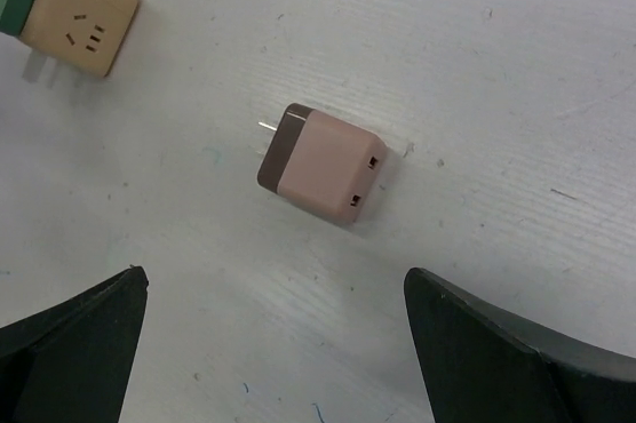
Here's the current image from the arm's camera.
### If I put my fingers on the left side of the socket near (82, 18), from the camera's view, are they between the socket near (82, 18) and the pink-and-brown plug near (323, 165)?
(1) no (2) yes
(1)

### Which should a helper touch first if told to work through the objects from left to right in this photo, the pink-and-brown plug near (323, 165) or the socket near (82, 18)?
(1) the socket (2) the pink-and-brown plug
(1)

